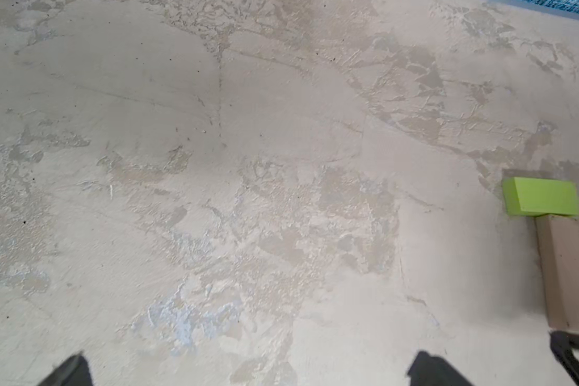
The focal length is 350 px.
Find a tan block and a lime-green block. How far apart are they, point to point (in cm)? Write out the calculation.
Tan block: pixel (561, 245), depth ≈ 30.6 cm
Lime-green block: pixel (533, 197), depth ≈ 31.3 cm
Difference across the image ≈ 4.3 cm
Depth difference = 31.3 − 30.6 = 0.7 cm
Distance = √(difference across the image² + depth difference²) = √(4.3² + 0.7²) = 4.4 cm
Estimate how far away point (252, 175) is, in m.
0.295
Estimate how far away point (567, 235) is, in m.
0.310
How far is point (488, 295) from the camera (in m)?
0.296
